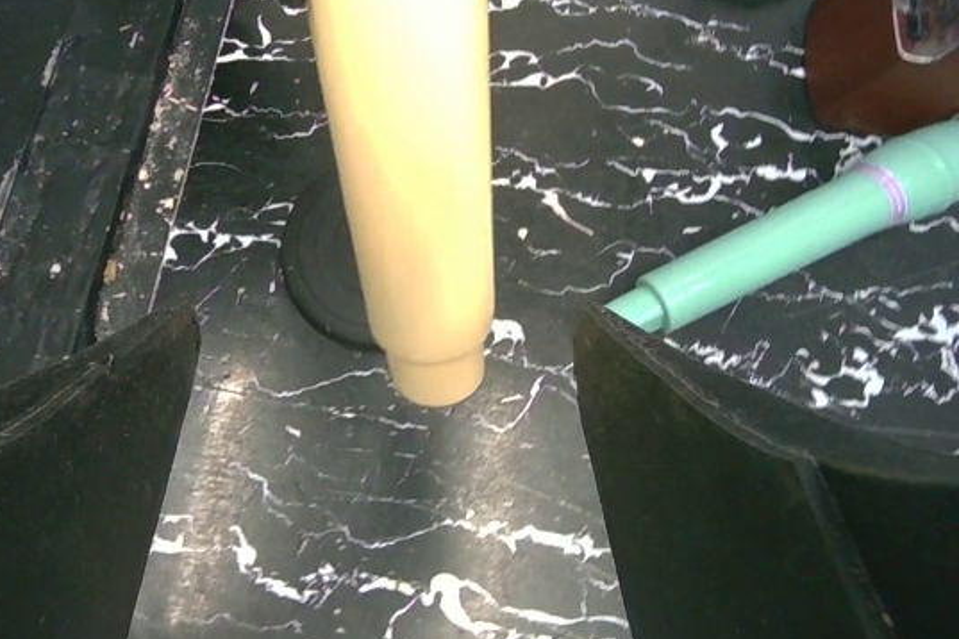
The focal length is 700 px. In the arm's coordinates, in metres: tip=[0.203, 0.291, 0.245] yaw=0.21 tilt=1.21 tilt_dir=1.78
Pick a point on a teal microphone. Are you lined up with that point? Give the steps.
Teal microphone: pixel (906, 182)
Spot straight below the gripper: (381, 332)
Error right in the image ≈ 0.273 m
Error up in the image ≈ 0.112 m
Image right, in the arm's axes = (cos(yaw), sin(yaw)) = (cos(0.21), sin(0.21)) = (0.978, 0.208)
Image up, in the arm's axes = (-sin(yaw), cos(yaw)) = (-0.208, 0.978)
Move = error right × image right + error up × image up = 0.273 × (0.978, 0.208) + 0.112 × (-0.208, 0.978) = (0.244, 0.166) m
Target = tip + move = (0.203, 0.291) + (0.244, 0.166) = (0.447, 0.457) m
Distance to move = √(0.244² + 0.166²) = 0.295 m
Lined up (within 0.02 m)? 0.295 ≥ 0.02, so no
